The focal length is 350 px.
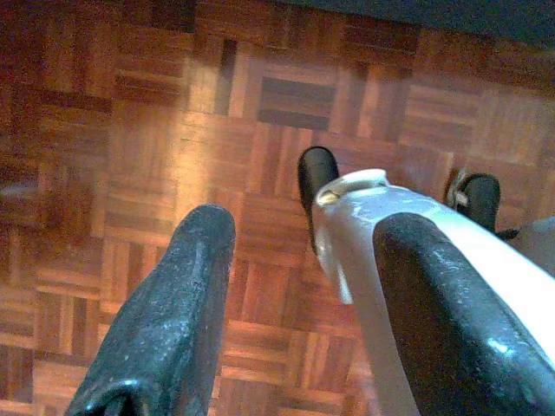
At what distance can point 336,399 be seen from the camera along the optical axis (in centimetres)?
72.5

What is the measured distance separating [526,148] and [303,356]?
58.2cm

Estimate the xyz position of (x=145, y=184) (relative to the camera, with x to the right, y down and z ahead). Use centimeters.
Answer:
(-24.9, -4.4, 64.5)

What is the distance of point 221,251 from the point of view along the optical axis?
0.263 ft

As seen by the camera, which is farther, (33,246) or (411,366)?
(33,246)

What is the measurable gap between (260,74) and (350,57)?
0.162 metres

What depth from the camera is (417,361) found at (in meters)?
0.076

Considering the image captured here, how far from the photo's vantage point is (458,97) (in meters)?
0.620

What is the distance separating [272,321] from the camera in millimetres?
696

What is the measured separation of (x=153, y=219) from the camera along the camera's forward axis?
65.4cm

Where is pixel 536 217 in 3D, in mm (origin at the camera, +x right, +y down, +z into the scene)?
(480, 17, 645)

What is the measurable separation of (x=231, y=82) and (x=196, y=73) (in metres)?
0.065

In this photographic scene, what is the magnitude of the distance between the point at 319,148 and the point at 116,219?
40.2 cm

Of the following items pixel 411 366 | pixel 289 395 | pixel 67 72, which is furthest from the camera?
pixel 289 395

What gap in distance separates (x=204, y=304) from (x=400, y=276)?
0.051 metres

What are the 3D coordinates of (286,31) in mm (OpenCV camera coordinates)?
(12, -308, 604)

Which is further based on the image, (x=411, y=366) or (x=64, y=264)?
(x=64, y=264)

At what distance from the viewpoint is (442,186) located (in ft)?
2.102

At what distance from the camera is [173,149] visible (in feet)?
2.083

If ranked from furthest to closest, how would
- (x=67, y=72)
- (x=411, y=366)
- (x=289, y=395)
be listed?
(x=289, y=395), (x=67, y=72), (x=411, y=366)

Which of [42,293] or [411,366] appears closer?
[411,366]

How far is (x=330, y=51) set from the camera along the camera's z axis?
0.609 meters

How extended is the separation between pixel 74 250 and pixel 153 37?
42.6 cm
